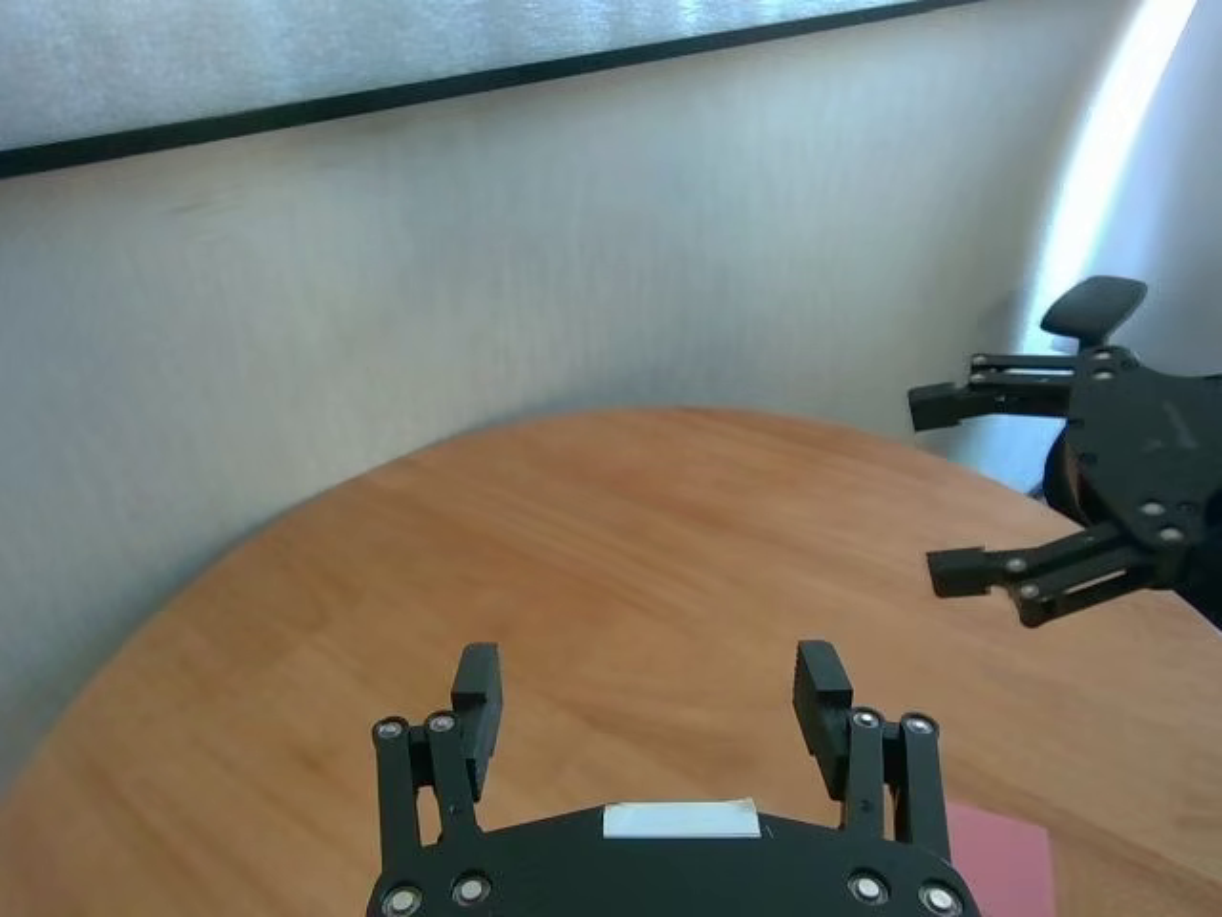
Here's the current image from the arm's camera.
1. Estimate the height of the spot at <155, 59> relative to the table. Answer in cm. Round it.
Its height is 28 cm.
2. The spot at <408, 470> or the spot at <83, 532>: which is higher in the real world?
It's the spot at <83, 532>.
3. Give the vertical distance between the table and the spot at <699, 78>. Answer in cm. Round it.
It's 22 cm up.
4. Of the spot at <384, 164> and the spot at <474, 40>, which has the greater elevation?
The spot at <474, 40> is higher.
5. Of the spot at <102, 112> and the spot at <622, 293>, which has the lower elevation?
It's the spot at <622, 293>.
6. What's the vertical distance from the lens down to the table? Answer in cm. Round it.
The camera is at 30 cm.
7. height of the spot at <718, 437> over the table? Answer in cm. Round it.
Its height is 0 cm.
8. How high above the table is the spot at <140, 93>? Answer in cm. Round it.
Its height is 26 cm.
